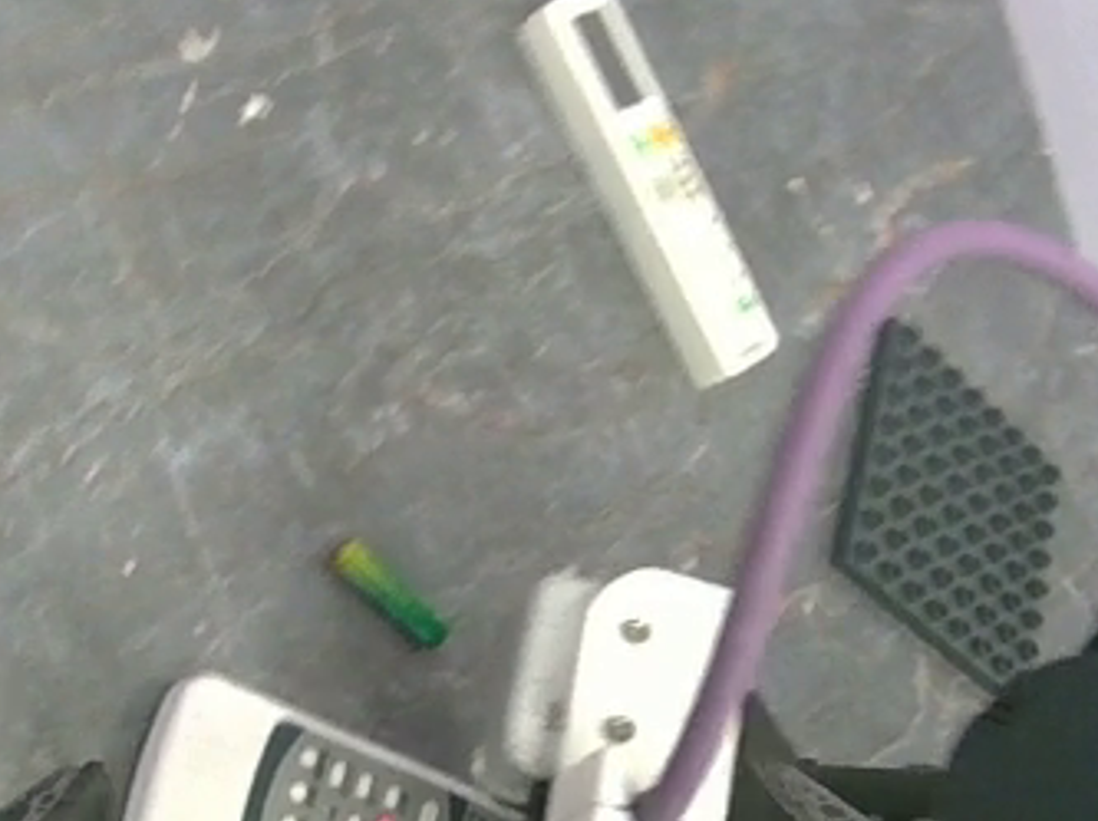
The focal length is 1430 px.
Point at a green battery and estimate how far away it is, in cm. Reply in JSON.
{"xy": [357, 565], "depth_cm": 42.0}
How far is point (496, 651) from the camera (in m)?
0.46
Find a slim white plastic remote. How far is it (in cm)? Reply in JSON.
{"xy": [581, 47], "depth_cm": 51.3}
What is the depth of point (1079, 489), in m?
0.70
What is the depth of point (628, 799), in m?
0.26
